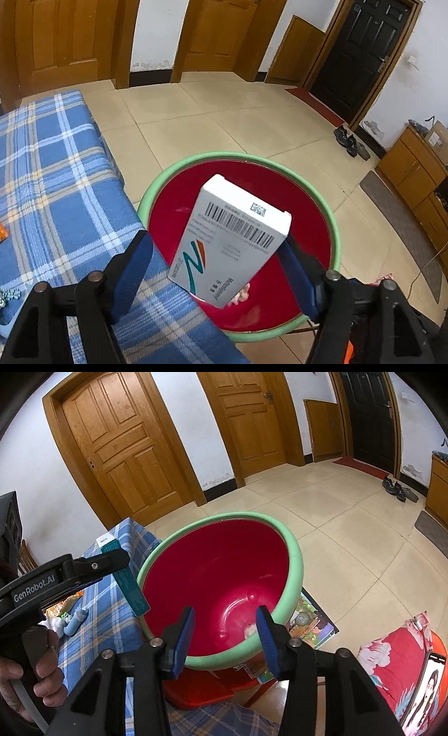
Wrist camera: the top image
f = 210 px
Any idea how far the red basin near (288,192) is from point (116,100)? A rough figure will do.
133 centimeters
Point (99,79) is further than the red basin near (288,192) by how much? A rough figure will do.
99 centimeters
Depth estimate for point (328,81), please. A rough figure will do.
230 centimeters
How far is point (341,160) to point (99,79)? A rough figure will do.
207 centimeters
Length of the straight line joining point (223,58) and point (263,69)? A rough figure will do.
46 centimeters
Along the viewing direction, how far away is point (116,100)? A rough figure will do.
120 centimeters
